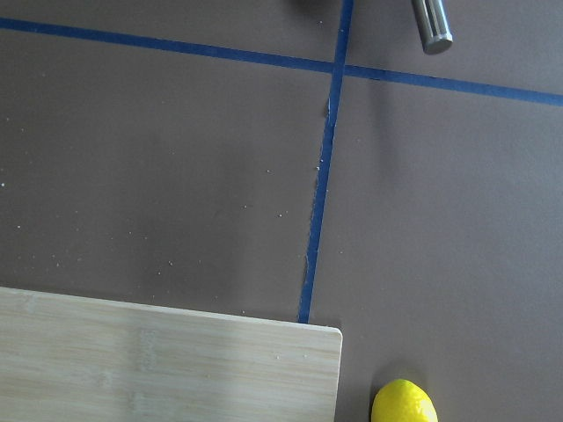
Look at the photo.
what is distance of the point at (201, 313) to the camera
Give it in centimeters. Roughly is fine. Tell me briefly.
The point at (201, 313) lies at roughly 38 centimeters from the camera.
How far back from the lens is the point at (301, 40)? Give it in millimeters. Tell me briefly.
The point at (301, 40) appears at a camera distance of 389 millimeters.
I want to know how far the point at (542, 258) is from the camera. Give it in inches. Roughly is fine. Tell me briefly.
The camera sees the point at (542, 258) at a depth of 15 inches.
